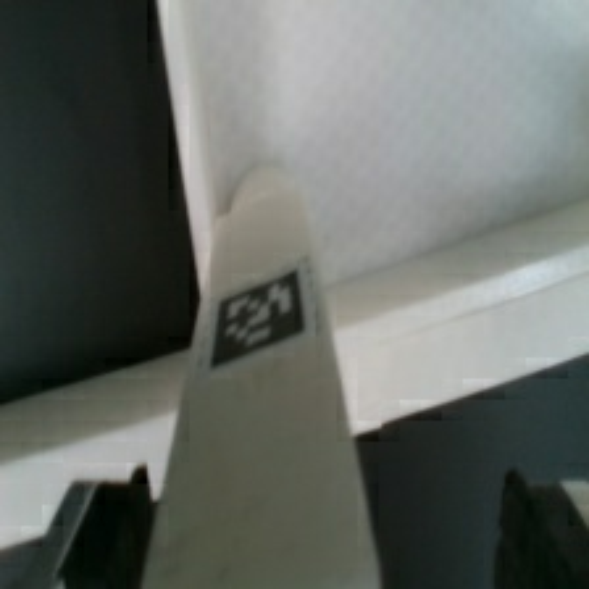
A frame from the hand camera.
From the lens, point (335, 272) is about 0.183m away.
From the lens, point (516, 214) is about 0.185m away.
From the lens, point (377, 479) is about 0.211m away.
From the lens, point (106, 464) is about 0.160m away.
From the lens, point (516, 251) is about 0.171m away.
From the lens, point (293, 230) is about 0.127m away.
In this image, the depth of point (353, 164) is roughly 0.174m.
